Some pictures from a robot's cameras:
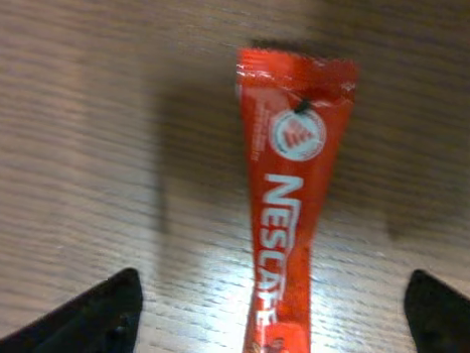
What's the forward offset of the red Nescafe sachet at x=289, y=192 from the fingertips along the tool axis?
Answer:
Close to 1.3 cm.
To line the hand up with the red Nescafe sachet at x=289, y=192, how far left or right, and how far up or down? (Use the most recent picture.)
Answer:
0.6 cm right and 2.5 cm up in the tool frame.
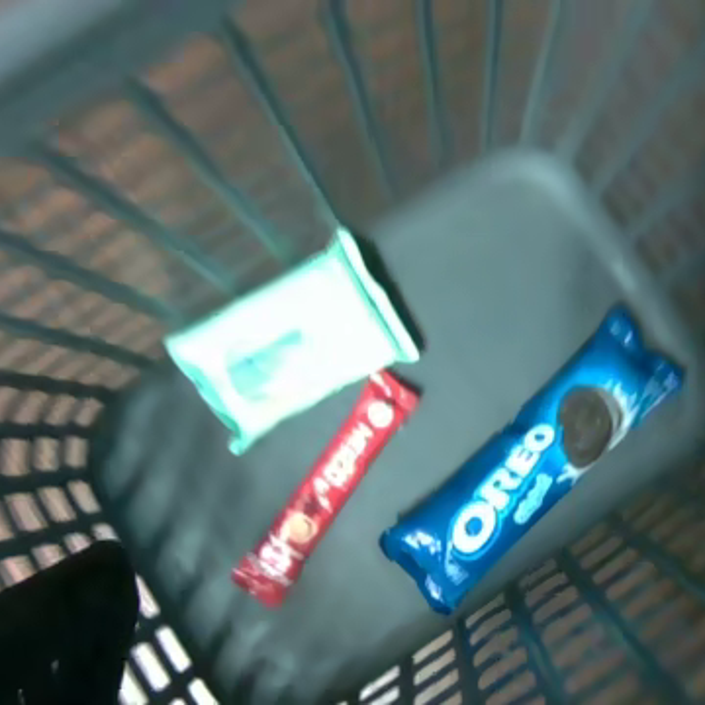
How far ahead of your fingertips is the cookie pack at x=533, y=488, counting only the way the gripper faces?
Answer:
I'd say 22.3 cm.
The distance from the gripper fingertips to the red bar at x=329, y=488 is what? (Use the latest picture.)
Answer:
30.2 cm.
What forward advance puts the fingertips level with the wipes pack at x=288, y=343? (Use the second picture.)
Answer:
Approx. 27.0 cm.
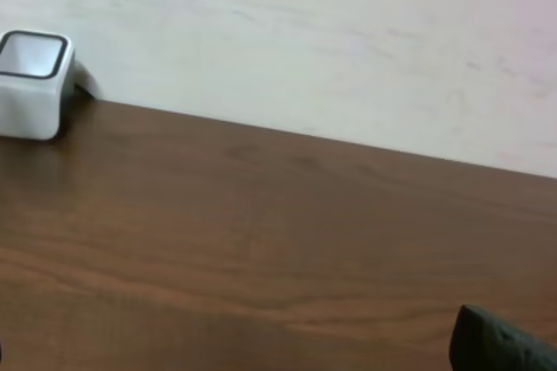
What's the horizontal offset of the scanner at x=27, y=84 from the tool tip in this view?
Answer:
19.9 cm left, approximately.
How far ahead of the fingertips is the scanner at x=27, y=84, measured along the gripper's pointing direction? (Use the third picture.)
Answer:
39.0 cm or so.
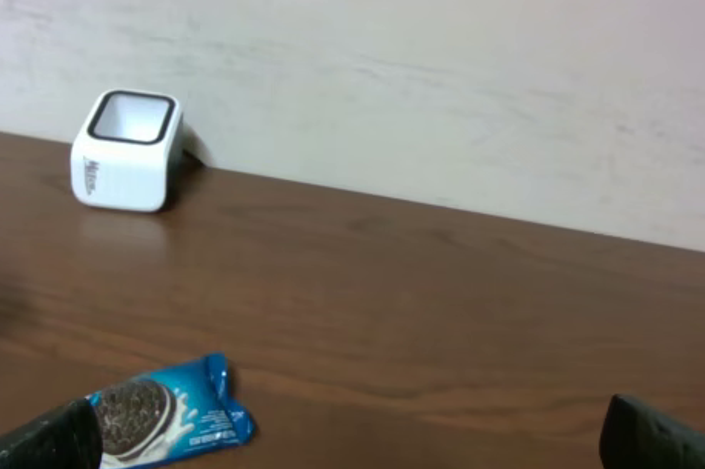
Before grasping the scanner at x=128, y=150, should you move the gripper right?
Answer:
No
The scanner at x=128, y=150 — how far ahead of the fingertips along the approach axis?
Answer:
38.9 cm.
